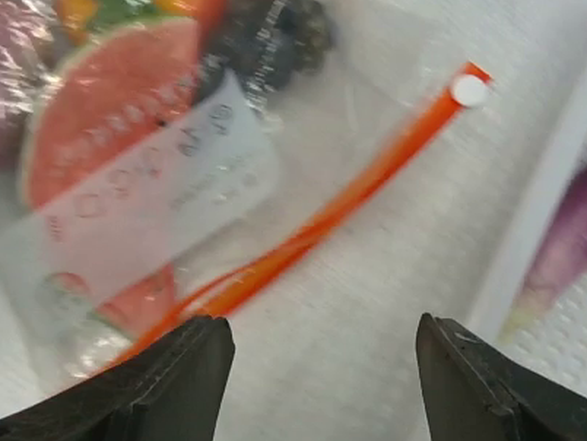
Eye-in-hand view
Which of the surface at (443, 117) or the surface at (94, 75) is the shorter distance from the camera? surface at (94, 75)
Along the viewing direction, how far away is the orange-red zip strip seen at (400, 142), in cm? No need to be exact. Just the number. 32
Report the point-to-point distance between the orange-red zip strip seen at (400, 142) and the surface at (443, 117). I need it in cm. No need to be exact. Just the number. 3
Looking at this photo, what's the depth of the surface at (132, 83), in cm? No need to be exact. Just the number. 25
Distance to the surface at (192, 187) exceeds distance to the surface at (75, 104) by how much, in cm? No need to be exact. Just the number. 4
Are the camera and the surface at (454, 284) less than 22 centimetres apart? no
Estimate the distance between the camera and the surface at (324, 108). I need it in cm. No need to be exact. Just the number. 32
